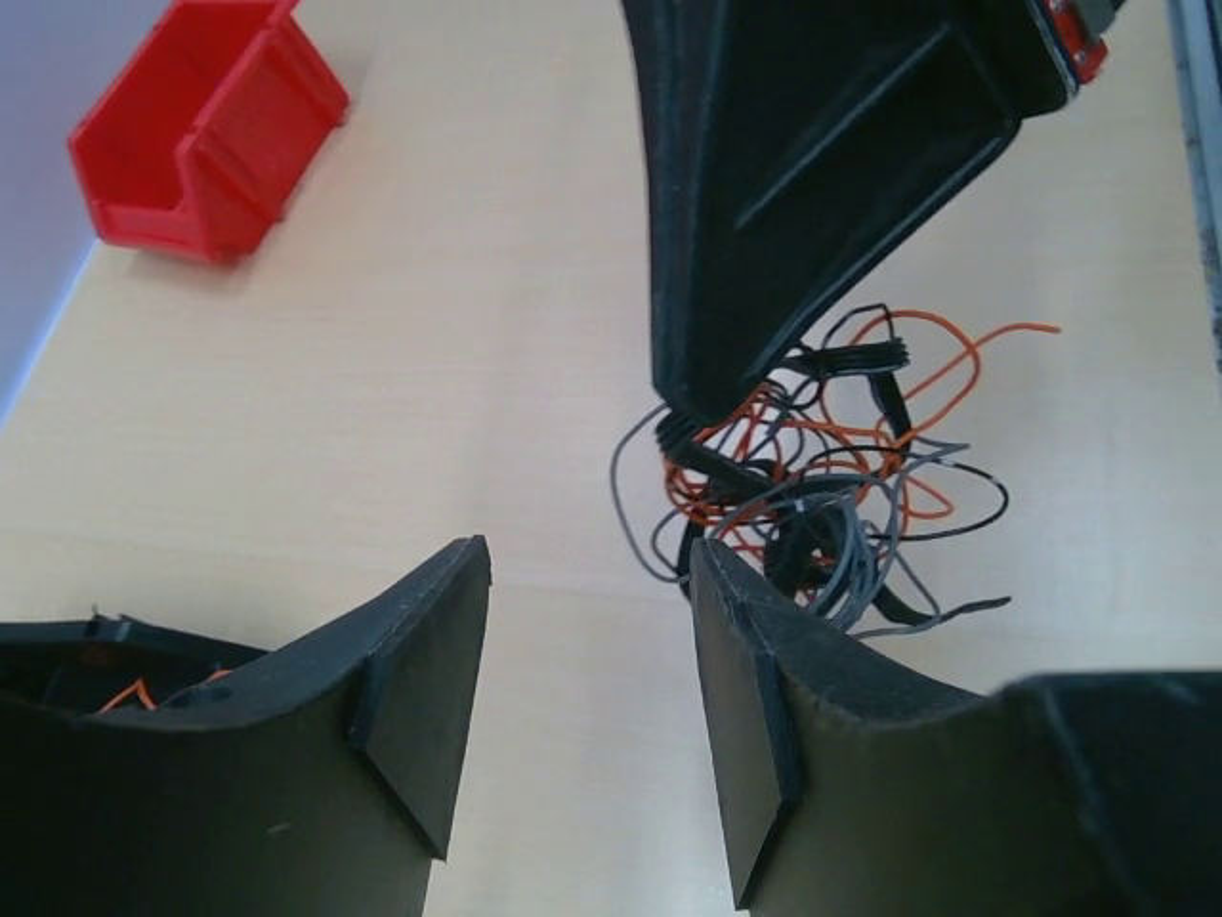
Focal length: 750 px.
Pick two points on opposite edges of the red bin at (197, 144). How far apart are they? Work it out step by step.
Actual size ≈ 14.0 cm
Opposite edges: (127, 65), (291, 190)
Apparent size = √((291 - 127)² + (190 - 65)²) = 206 px
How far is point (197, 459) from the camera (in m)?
0.441
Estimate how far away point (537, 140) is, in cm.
47.2
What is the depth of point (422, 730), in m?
0.101
